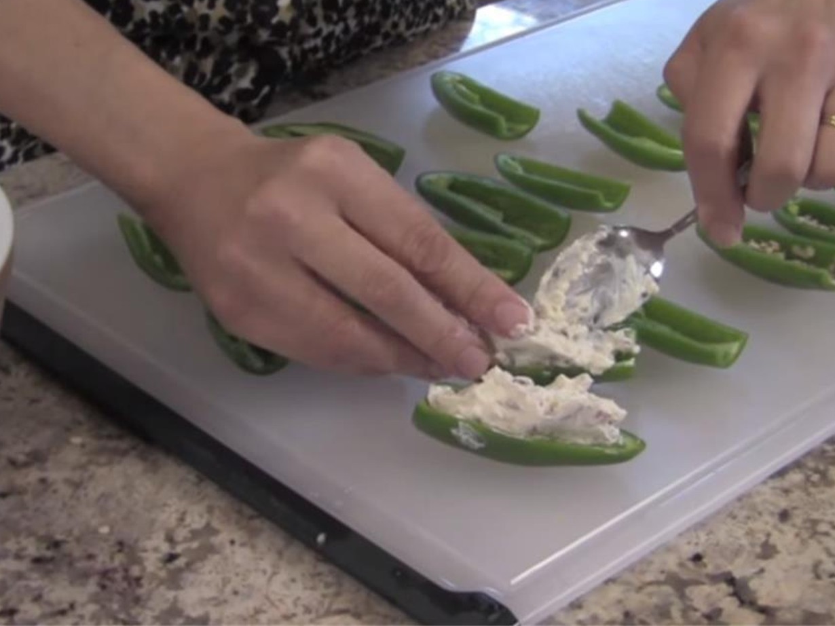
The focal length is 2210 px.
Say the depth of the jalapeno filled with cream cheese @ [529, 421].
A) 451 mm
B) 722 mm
B
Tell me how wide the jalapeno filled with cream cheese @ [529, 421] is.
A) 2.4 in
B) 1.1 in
B
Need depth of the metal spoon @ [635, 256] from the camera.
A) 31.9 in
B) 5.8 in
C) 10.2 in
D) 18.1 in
A
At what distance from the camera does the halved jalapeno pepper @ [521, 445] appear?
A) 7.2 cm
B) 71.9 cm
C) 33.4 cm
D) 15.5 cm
B
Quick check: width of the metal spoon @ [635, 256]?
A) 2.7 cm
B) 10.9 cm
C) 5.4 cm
A
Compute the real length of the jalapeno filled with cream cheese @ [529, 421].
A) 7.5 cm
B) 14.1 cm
A
